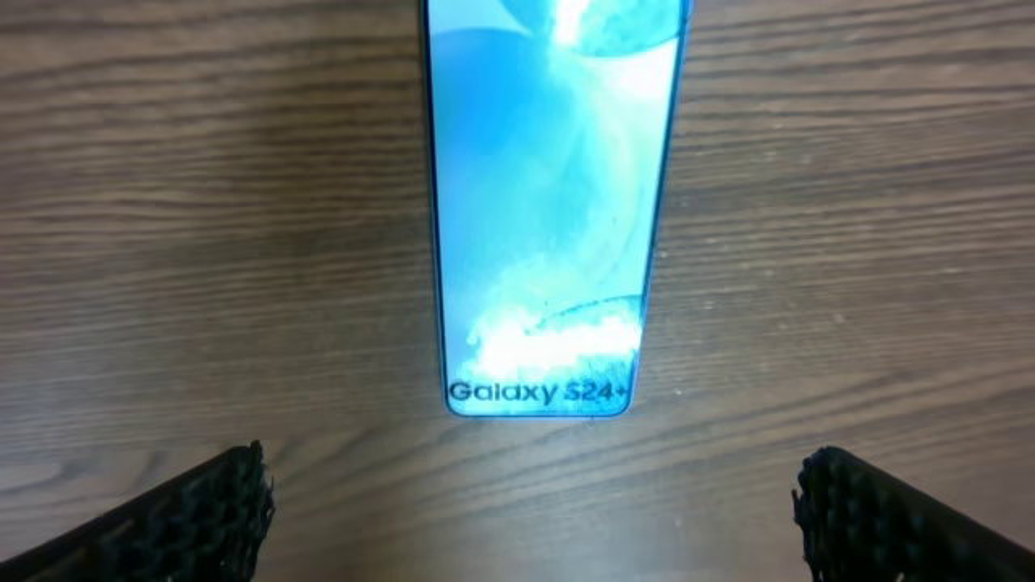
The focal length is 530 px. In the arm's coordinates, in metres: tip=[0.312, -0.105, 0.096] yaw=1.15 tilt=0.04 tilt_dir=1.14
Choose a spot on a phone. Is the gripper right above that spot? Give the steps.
Phone: pixel (552, 80)
Where the gripper would land: (505, 266)
Gap right in the image: about 0.013 m
Gap up in the image: about 0.061 m
Image right, in the arm's axes = (cos(yaw), sin(yaw)) = (cos(1.15), sin(1.15)) = (0.408, 0.913)
Image up, in the arm's axes = (-sin(yaw), cos(yaw)) = (-0.913, 0.408)
Move = gap right * image right + gap up * image up = 0.013 * (0.408, 0.913) + 0.061 * (-0.913, 0.408) = (-0.050, 0.037) m
Goal = tip + move = (0.312, -0.105) + (-0.050, 0.037) = (0.262, -0.068) m
Length of the move = sqrt((-0.050)^2 + 0.037^2) = 0.062 m
Lined up (within 0.02 m)? 0.062 >= 0.02, so no
